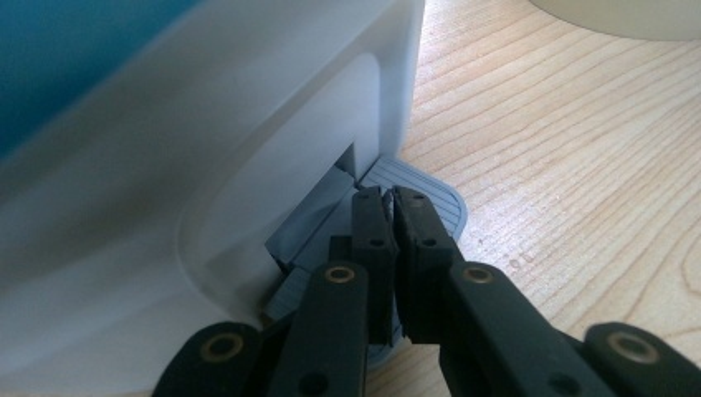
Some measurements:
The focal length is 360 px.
The offset in depth of the spot at pixel (557,239) relative to the spot at pixel (443,252) is 1.9 in.
The offset in depth of the spot at pixel (680,73) relative to the spot at pixel (384,55) is 2.7 in.
The offset in depth of the spot at pixel (599,33) relative to the spot at pixel (493,243) is 2.1 in.
Relative to the camera, the spot at pixel (349,138) sits at a depth of 4.0 in.
The segment joining the spot at pixel (384,55) and the spot at pixel (557,239) has a length of 3.3 in.
